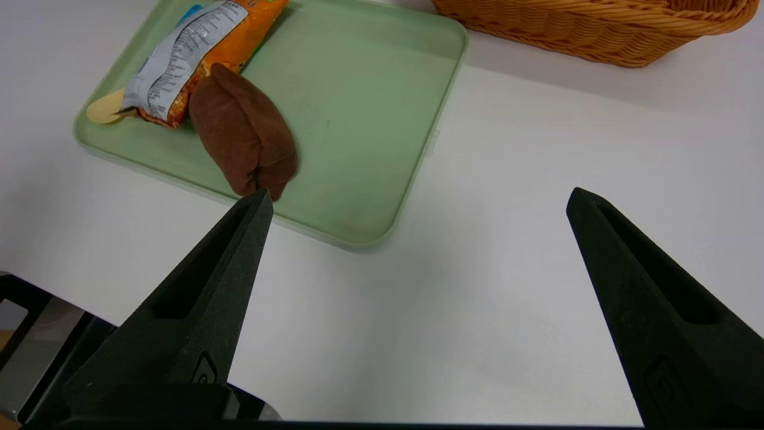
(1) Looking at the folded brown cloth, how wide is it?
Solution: approx. 7.4 centimeters
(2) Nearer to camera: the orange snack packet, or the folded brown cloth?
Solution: the folded brown cloth
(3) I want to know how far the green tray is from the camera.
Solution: approx. 38.9 centimeters
